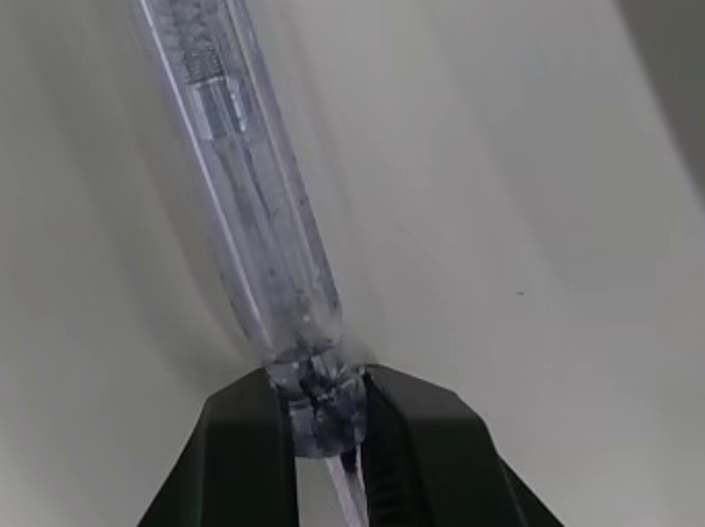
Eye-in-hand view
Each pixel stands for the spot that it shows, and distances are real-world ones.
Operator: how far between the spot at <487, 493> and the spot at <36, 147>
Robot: roughly 5.9 cm
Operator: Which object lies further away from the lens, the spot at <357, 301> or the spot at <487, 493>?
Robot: the spot at <357, 301>
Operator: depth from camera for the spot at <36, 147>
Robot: roughly 8.6 cm
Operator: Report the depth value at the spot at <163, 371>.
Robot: roughly 9.6 cm
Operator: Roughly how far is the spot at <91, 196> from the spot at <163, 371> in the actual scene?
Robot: roughly 2.3 cm
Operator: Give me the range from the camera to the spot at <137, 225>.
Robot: roughly 9.0 cm
